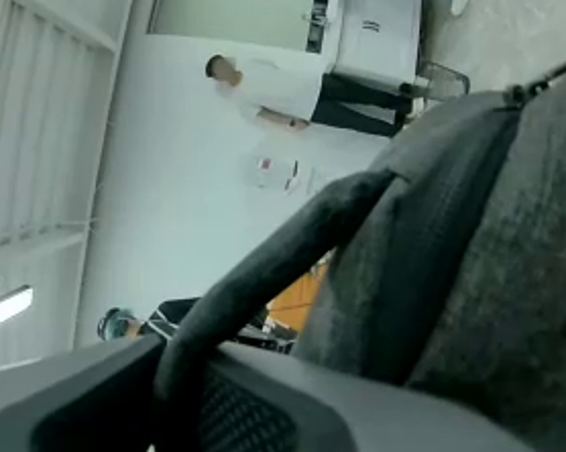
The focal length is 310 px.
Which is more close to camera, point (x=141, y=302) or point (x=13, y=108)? point (x=13, y=108)
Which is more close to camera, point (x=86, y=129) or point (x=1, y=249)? point (x=1, y=249)
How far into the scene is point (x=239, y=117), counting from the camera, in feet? 8.1 feet
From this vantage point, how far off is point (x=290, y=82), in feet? 7.4 feet
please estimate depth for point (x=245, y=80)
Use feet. 7.9 feet
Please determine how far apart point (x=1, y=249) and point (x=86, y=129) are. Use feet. 4.4 feet
